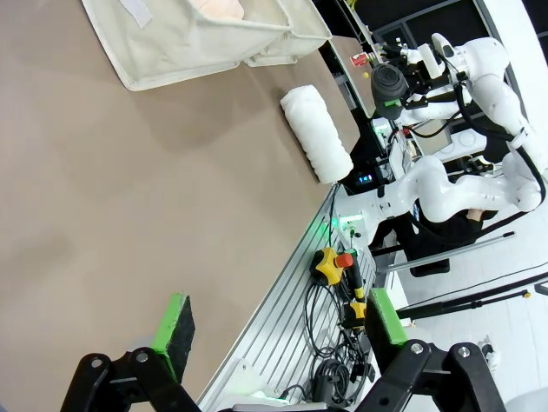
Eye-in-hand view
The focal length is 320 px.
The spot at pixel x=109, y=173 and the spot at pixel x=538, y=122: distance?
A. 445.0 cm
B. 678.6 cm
A.

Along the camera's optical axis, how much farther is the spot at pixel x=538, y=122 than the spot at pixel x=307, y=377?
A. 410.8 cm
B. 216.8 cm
B.

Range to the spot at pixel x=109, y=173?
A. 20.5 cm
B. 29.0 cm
B.

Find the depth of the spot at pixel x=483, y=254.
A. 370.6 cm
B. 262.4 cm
B.

